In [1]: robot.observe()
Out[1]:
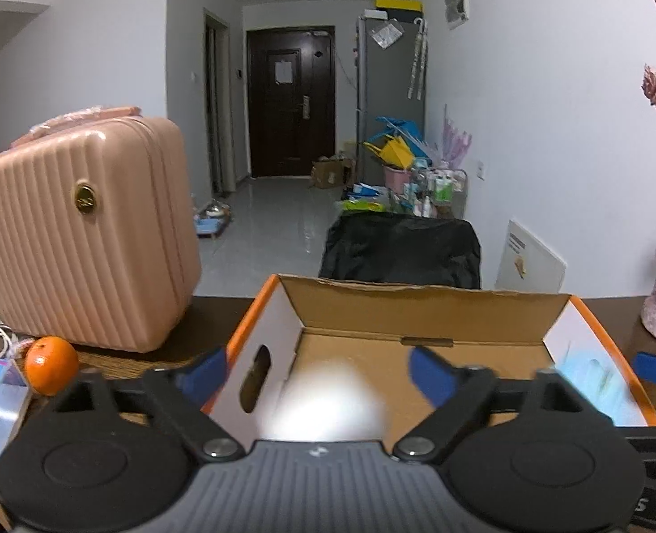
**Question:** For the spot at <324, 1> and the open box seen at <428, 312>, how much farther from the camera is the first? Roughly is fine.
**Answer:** 3.0 m

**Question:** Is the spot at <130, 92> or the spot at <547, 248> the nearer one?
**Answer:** The spot at <547, 248>

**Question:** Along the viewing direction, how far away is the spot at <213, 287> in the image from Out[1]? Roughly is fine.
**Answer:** 1.9 m

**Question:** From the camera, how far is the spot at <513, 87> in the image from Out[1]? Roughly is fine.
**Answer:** 1.1 m

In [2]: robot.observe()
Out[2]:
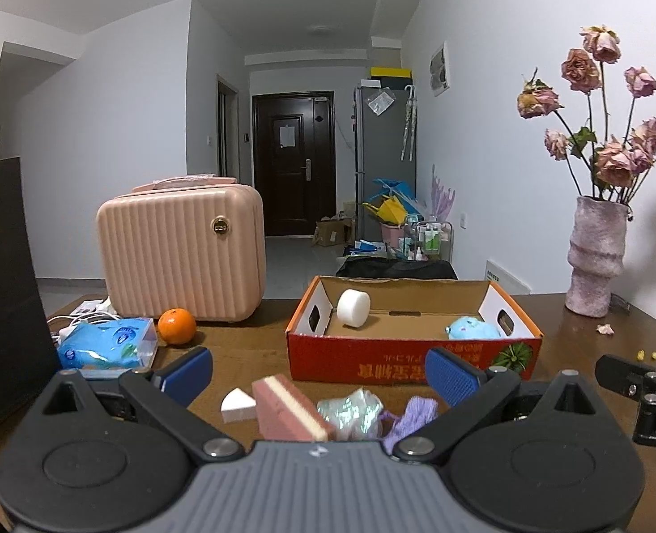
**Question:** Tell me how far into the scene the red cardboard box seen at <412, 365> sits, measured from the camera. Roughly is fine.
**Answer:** 0.4 m

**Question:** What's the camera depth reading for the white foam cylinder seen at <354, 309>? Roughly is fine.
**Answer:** 0.5 m

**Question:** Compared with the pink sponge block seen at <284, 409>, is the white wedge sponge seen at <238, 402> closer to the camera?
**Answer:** Nope

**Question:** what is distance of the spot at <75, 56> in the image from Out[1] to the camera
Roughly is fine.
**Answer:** 1.8 m

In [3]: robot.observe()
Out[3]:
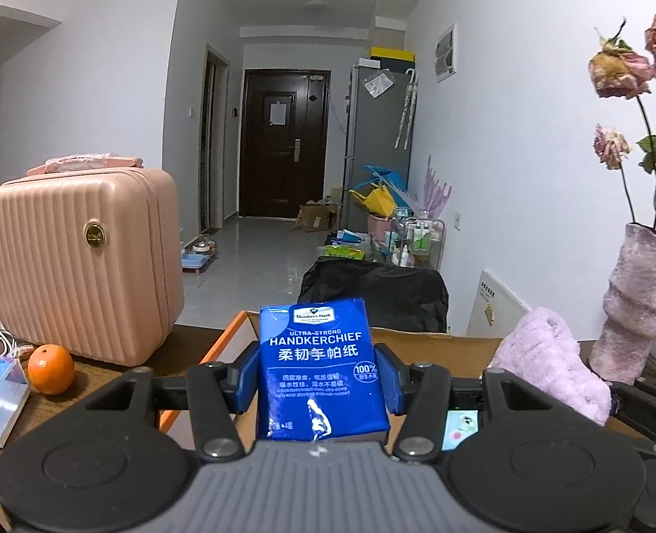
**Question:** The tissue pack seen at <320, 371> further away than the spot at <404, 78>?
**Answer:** Nope

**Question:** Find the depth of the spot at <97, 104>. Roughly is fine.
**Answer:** 2.1 m

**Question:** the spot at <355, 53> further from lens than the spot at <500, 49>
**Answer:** Yep

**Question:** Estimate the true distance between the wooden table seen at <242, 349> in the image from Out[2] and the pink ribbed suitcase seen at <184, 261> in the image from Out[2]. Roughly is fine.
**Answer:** 0.2 m

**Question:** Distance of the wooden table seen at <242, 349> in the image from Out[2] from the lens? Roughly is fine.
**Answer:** 0.5 m

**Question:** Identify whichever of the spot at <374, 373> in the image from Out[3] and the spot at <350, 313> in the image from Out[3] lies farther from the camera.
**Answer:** The spot at <350, 313> in the image from Out[3]

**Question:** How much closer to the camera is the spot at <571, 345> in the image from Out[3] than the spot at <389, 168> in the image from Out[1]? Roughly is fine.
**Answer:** 2.3 m

